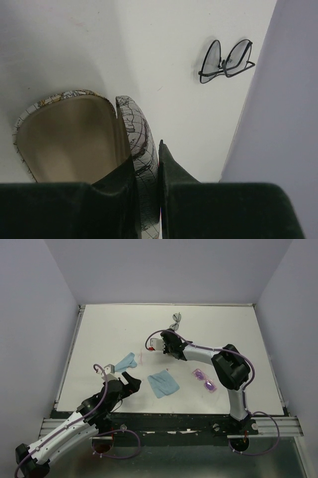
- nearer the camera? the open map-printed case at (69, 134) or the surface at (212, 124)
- the open map-printed case at (69, 134)
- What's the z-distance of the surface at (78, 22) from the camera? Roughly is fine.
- about 108 millimeters
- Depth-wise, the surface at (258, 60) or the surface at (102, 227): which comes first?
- the surface at (102, 227)
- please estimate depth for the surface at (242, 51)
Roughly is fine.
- about 289 millimeters
